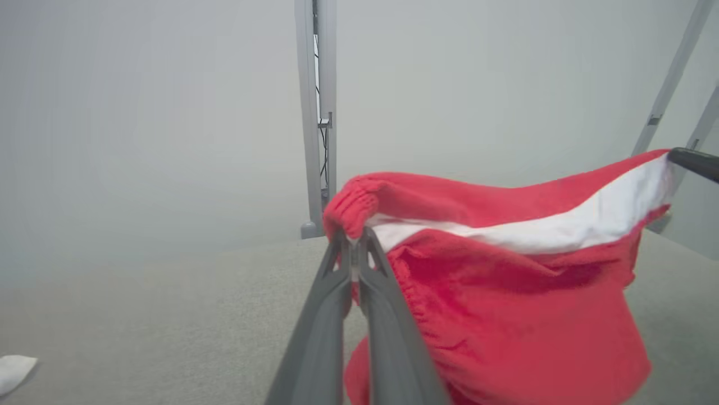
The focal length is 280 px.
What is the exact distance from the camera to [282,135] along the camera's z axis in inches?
22.82

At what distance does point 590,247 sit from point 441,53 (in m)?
0.58

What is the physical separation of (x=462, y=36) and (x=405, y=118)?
8.15 inches

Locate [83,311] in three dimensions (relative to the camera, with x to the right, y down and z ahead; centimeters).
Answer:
(-29.7, 10.3, 28.1)

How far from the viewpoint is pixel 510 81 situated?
2.181 ft

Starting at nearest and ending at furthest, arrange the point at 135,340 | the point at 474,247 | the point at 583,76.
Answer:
1. the point at 474,247
2. the point at 135,340
3. the point at 583,76

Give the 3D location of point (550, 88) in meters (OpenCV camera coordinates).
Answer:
(0.495, -0.333, 0.697)

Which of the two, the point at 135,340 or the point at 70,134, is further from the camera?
the point at 70,134

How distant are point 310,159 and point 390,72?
254 mm

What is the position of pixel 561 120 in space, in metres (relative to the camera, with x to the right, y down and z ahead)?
(0.567, -0.268, 0.754)

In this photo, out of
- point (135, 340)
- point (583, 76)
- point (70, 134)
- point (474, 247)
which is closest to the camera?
point (474, 247)

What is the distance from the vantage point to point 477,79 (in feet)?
2.10

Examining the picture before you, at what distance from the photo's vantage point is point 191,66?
18.79 inches

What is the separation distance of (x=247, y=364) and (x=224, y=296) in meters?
0.10

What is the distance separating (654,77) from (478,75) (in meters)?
0.61

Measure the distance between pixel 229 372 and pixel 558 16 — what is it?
911mm

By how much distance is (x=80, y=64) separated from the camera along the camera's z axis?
0.43m

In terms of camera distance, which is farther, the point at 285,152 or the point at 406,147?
the point at 406,147

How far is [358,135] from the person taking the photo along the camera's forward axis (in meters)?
0.64

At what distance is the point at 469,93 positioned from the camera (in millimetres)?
652

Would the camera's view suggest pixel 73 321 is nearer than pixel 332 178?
Yes

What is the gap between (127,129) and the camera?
1.616 feet

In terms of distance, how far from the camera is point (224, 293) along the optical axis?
1.006ft
